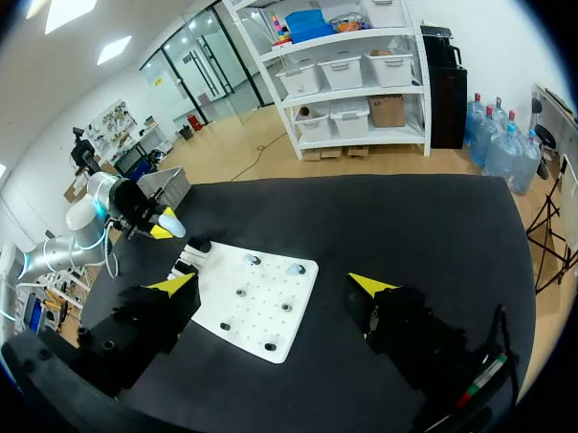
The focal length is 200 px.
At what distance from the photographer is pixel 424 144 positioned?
124.7cm

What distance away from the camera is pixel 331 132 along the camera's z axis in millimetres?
1514

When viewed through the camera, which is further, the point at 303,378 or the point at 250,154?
the point at 250,154

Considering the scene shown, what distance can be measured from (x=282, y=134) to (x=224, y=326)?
230.0 cm

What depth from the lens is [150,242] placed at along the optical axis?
49.7 centimetres

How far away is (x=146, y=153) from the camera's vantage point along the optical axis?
3154mm

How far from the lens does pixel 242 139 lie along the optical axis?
255.7cm

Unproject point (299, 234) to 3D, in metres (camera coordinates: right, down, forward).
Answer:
(0.017, 0.031, 0.345)

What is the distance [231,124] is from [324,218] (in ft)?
11.188

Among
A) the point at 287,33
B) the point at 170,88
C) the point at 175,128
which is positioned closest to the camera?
the point at 287,33

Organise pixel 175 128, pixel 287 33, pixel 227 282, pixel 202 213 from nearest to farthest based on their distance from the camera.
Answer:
pixel 227 282
pixel 202 213
pixel 287 33
pixel 175 128

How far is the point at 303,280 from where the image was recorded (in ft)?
0.922

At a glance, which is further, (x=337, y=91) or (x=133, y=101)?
(x=133, y=101)

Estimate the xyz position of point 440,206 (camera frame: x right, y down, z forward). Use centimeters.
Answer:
(25.5, -1.2, 27.0)

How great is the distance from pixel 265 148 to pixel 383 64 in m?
1.550

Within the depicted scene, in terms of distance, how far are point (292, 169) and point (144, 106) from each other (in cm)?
384.2

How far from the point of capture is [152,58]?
2.498m

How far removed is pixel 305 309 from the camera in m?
0.258

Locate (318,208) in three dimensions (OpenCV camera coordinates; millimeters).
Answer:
(53, -14, 366)

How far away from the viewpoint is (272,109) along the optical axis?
9.744 ft

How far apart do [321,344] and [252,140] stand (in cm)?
251.1

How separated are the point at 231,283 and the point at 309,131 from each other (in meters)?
1.490

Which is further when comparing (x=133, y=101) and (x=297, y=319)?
(x=133, y=101)
